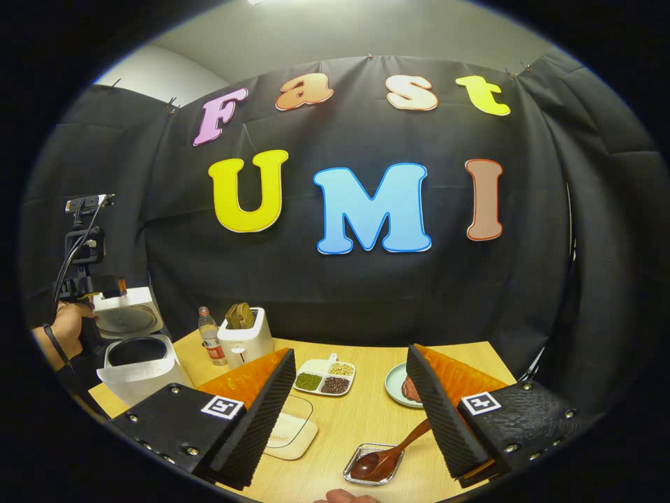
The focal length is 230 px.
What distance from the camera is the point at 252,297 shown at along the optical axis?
31.12 inches

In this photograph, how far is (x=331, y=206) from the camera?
69.2 centimetres

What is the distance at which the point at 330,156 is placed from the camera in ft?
2.224

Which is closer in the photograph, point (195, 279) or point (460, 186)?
point (460, 186)

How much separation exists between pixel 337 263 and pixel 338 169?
34.2cm

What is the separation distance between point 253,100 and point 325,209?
2.134 feet

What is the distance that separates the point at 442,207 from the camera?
2.049ft

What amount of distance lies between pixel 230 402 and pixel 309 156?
76.3 centimetres

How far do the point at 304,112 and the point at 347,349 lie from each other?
38.36 inches

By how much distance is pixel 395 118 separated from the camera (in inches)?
24.36

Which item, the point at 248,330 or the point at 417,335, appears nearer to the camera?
the point at 248,330

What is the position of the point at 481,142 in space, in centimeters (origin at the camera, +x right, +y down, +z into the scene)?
(49.9, -43.6, 56.5)

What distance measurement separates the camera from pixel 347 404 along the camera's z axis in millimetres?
418

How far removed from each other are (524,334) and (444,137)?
891 millimetres

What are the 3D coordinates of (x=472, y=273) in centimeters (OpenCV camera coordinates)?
(45.0, 8.0, 62.9)

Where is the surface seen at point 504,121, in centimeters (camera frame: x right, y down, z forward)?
(64.2, -58.5, 52.5)

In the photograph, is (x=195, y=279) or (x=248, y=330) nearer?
(x=248, y=330)

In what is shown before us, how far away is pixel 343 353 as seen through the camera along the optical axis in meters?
0.665

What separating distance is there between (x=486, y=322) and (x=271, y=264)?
80.9 centimetres

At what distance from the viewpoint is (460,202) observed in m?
0.610

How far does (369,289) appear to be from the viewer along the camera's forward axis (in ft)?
2.306
